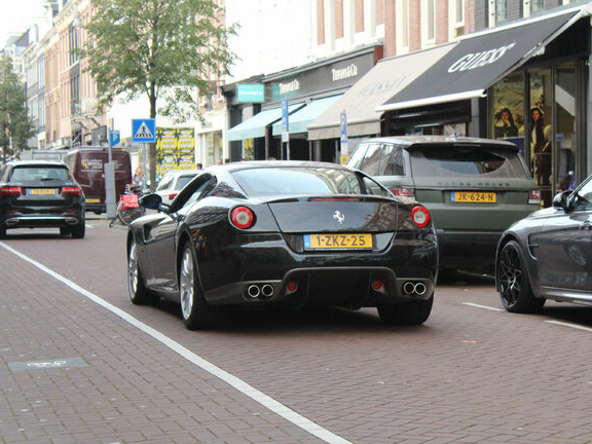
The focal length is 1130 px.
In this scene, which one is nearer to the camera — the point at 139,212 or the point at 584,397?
the point at 584,397

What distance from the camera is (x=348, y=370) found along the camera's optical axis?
23.8ft

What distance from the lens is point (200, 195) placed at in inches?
381

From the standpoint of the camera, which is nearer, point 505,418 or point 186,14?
point 505,418

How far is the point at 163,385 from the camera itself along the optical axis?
6.75 meters

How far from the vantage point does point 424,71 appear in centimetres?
2613

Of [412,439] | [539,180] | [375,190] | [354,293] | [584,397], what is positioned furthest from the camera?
[539,180]

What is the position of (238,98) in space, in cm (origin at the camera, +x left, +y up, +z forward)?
(200, 434, 3947)

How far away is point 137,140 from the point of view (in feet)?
100

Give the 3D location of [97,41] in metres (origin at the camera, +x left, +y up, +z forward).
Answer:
(6.78, 6.15, 38.46)

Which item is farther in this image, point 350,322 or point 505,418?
point 350,322

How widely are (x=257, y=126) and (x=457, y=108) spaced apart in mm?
12732

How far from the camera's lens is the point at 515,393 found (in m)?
6.50

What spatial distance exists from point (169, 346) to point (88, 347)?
1.97 feet

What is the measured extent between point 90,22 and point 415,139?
26.2 m

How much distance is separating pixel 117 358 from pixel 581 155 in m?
15.3

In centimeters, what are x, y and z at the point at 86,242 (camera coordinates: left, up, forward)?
(445, -43, 2397)

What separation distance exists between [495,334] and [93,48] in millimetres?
30040

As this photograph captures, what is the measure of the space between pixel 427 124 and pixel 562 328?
17.7 metres

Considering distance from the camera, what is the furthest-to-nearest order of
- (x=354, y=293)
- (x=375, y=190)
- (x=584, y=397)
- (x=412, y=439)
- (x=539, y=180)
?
(x=539, y=180)
(x=375, y=190)
(x=354, y=293)
(x=584, y=397)
(x=412, y=439)

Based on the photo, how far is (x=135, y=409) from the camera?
6.08m

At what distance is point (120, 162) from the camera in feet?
138

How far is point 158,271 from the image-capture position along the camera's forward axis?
10.4 meters
